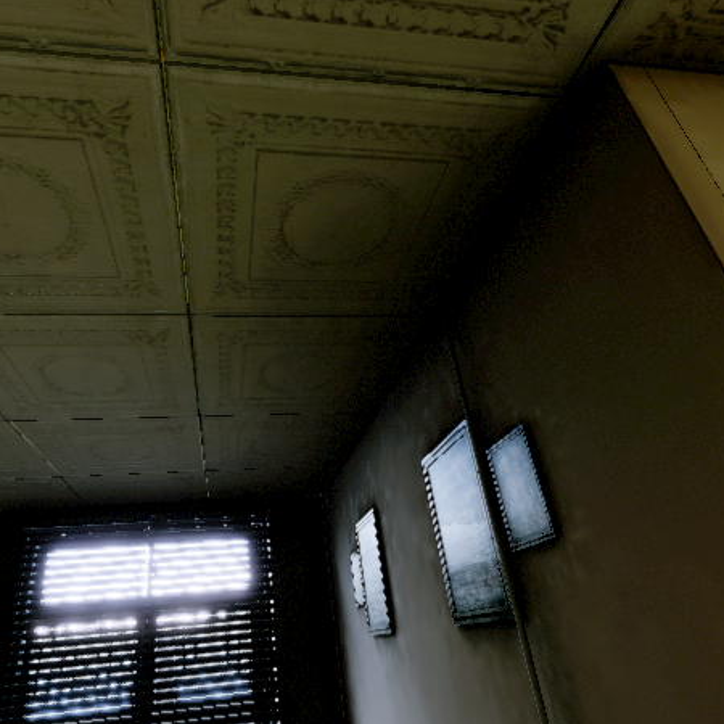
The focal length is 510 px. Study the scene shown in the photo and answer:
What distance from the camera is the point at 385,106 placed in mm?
1353

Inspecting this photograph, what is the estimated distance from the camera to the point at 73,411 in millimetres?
2549

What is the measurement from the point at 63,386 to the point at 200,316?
90 cm

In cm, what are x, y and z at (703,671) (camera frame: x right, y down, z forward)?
(67, 61, 107)

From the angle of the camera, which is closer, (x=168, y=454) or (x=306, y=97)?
(x=306, y=97)

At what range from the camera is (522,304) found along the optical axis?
168 cm

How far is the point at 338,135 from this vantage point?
1401mm

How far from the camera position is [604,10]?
4.09 ft

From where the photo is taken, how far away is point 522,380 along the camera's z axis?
1671 millimetres

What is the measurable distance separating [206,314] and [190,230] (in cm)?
46

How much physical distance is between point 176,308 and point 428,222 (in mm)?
983

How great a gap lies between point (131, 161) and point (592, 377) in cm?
133

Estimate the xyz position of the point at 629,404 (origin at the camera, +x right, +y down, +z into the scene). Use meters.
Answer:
(0.61, 0.10, 1.26)

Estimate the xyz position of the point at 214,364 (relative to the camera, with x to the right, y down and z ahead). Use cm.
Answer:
(-69, 1, 234)

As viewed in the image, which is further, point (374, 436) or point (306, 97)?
point (374, 436)

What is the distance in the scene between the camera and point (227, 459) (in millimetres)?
3493

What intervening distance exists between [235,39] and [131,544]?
4.00m

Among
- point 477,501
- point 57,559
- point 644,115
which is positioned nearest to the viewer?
point 644,115

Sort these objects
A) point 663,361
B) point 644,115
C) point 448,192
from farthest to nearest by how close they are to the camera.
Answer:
point 448,192
point 644,115
point 663,361

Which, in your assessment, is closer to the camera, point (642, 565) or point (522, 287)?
point (642, 565)

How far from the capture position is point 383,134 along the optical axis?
1.42m

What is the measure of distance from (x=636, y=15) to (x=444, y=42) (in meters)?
0.43

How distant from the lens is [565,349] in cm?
148
